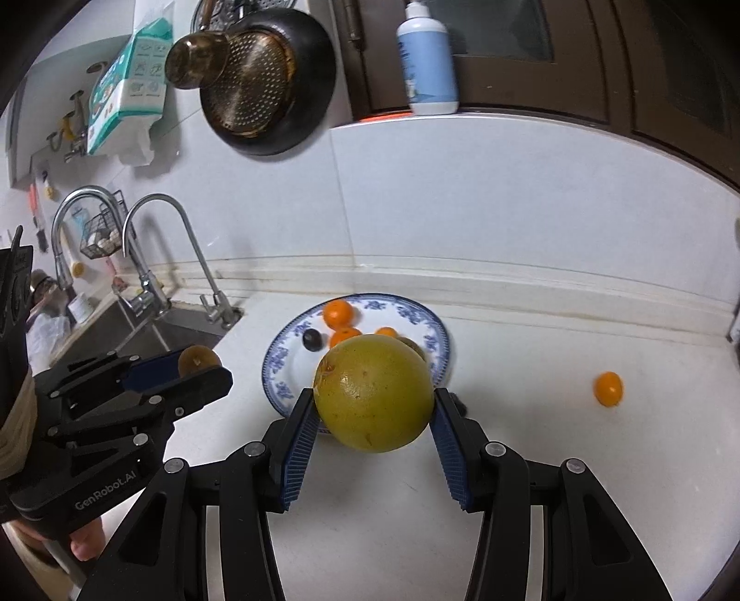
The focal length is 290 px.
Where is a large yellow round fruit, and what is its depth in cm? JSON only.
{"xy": [373, 391], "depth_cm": 9.8}
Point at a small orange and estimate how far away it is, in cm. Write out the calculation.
Pixel: (337, 311)
Opposite edges: (323, 317), (353, 310)
Apparent size = sqrt((353 - 323)^2 + (317 - 310)^2) = 31 px
Real size: about 3.9 cm
Depth = focal length * real size / apparent size = 290 * 3.9 / 31 = 36.5 cm
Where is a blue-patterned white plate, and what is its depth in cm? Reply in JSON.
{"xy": [289, 366], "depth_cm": 32.6}
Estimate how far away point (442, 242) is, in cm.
35.4
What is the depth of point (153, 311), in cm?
53.5
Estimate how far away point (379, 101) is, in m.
0.312
